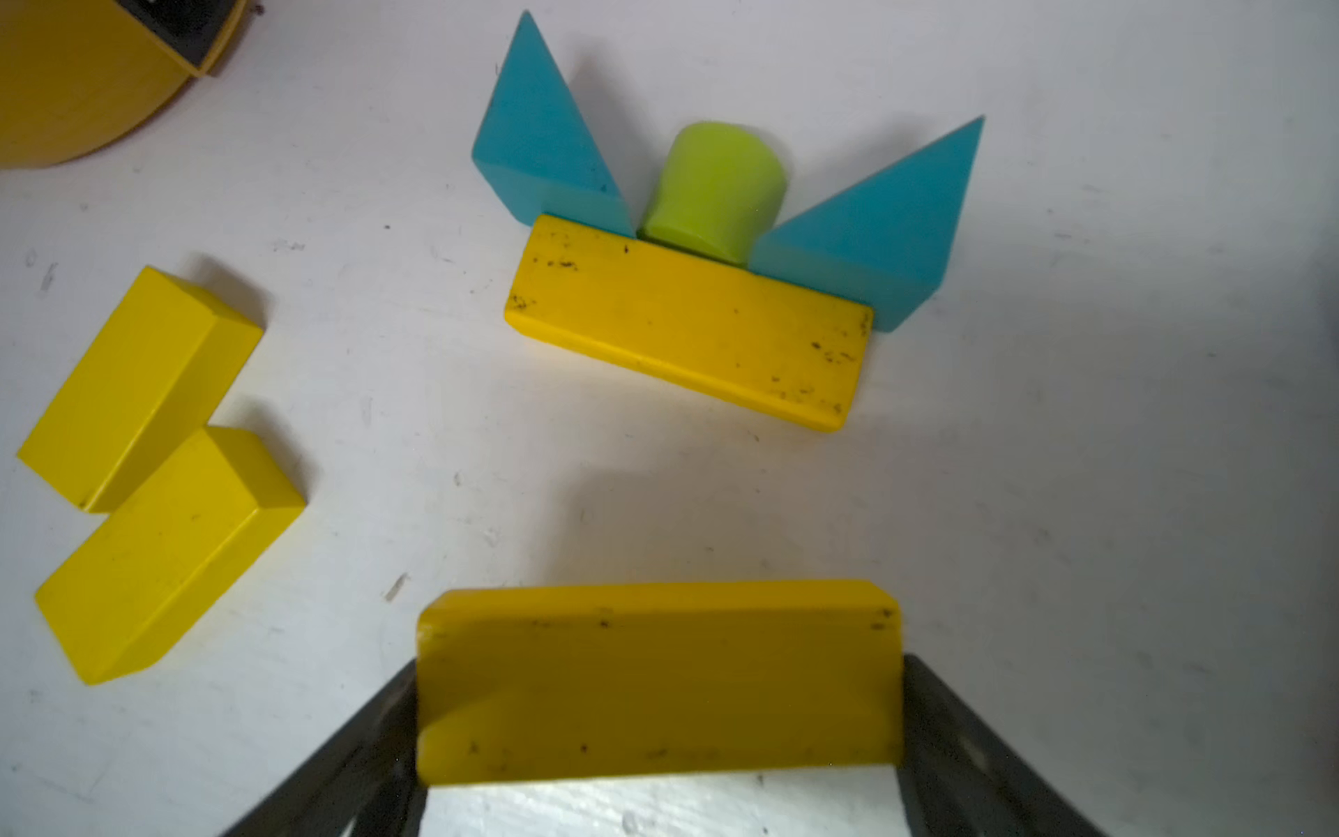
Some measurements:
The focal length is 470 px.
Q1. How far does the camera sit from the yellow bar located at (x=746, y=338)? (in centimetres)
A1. approx. 11.6 centimetres

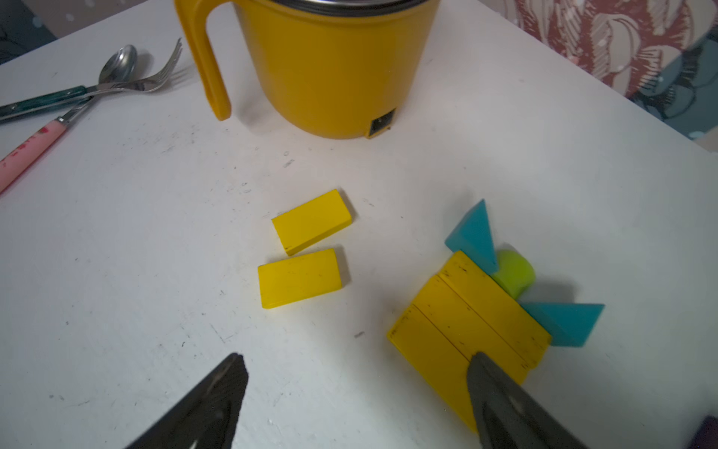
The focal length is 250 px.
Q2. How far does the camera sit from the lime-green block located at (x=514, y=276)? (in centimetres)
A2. approx. 20.5 centimetres

